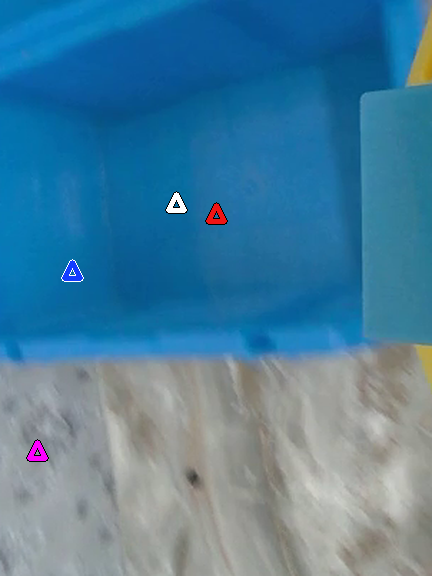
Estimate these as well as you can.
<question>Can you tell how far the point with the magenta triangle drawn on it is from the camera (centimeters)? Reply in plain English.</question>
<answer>About 37.9 cm from the camera.</answer>
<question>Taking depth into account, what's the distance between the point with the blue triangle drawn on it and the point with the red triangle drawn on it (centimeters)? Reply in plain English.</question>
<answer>It comes to 9.7 cm.</answer>
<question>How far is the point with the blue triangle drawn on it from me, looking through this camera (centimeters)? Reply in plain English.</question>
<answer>Approximately 35.2 cm.</answer>
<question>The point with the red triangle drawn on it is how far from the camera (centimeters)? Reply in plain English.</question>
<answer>The camera is 33.6 cm from the point with the red triangle drawn on it.</answer>
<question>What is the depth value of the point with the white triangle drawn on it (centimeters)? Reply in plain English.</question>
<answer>Approximately 34.9 cm.</answer>
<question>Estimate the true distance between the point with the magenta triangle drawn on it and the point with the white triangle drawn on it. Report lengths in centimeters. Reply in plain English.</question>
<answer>18.6 cm or so.</answer>
